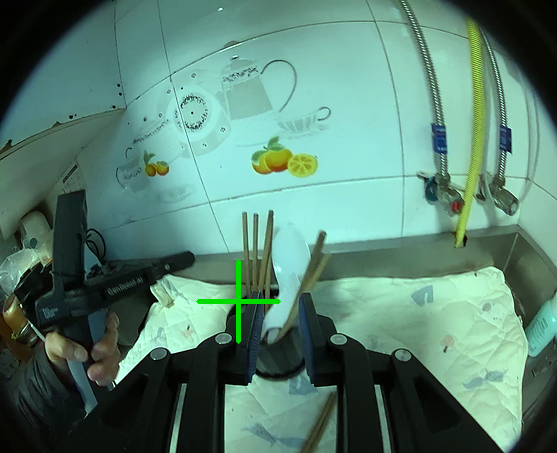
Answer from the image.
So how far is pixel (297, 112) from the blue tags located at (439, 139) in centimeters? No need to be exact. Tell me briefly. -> Looks like 20 centimeters.
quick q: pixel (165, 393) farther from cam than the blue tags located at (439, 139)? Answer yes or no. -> no
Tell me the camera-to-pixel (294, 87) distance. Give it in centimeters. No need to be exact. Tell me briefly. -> Depth: 24 centimeters.
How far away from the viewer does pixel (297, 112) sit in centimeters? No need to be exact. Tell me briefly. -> Somewhere near 26 centimeters.
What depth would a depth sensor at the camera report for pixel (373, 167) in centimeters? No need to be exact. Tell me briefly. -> 28 centimeters, roughly.
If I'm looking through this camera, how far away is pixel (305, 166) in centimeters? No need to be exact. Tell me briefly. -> The depth is 30 centimeters.
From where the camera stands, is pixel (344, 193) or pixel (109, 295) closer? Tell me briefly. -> Pretty sure it's pixel (109, 295).
